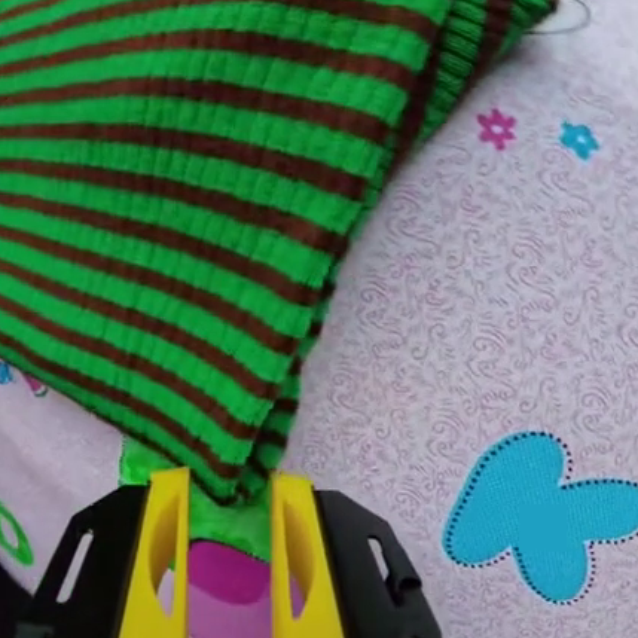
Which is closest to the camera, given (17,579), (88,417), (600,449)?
(600,449)

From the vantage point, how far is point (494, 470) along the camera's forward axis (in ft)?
0.43

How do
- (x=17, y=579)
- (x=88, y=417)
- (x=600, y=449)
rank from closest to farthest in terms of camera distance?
(x=600, y=449) → (x=88, y=417) → (x=17, y=579)

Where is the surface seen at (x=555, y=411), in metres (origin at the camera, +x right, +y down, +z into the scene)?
(0.076, 0.023, 0.122)

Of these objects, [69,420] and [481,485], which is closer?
[481,485]

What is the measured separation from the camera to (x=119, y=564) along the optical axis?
6.7cm

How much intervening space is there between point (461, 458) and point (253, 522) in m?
0.10

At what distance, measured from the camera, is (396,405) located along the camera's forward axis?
139mm

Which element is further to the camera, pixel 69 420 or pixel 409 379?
pixel 69 420

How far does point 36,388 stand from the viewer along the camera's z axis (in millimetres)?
202

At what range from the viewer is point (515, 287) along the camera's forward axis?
0.407ft

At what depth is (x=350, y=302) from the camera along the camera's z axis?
14.1cm

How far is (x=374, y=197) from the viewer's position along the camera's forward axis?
13.0 cm

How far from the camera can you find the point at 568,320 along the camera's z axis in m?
0.12

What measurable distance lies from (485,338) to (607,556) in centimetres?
9.1

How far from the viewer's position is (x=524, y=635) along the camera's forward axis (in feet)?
0.42

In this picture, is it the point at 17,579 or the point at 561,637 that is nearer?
the point at 561,637

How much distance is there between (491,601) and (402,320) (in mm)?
113

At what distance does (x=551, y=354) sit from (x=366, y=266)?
0.06m

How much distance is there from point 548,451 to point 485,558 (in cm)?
4.7

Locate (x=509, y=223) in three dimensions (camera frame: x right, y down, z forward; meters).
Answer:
(0.056, -0.031, 0.123)

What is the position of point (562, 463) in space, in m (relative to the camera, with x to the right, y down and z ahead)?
(0.082, 0.040, 0.122)
